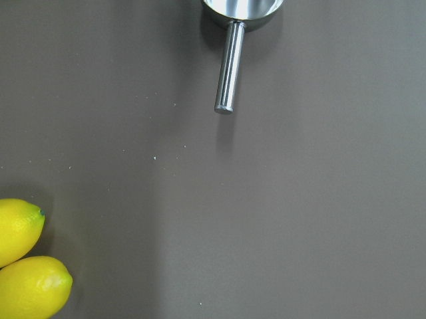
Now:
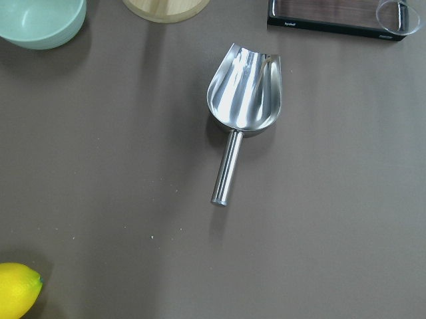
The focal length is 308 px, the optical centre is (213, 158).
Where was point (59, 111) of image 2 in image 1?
[25, 26]
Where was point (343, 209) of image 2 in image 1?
[365, 105]
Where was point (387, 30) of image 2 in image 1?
out of view
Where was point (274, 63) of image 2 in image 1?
out of view
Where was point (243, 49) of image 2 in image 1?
out of view
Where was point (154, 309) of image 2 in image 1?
[167, 230]
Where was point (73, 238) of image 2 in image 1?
[69, 167]
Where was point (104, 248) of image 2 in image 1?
[104, 175]
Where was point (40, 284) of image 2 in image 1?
[43, 217]
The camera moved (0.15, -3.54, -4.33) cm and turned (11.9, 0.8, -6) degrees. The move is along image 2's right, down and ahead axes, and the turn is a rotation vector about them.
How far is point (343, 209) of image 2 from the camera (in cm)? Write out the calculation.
Same point in image 1: (365, 105)
Lens distortion: small
Corrected for the turn = (365, 105) rotated by (-11.9, -0.8, 6) degrees = (360, 185)
Disparity in y = 185 - 209 = -24 px
Pixels from centre = 185 - 158 = 27 px
Depth = (focal length × move down - pixels from centre × move ahead) / disparity = (308 × (-3.54) - 27 × (-4.33)) / (-24) = (-1090.32 - (-116.91)) / (-24) = -973.41 / (-24) = 40.6 cm
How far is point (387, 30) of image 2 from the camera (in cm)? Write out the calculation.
Same point in image 1: out of view, so can't triangulate
Depth by eye ≈ 45.6 cm
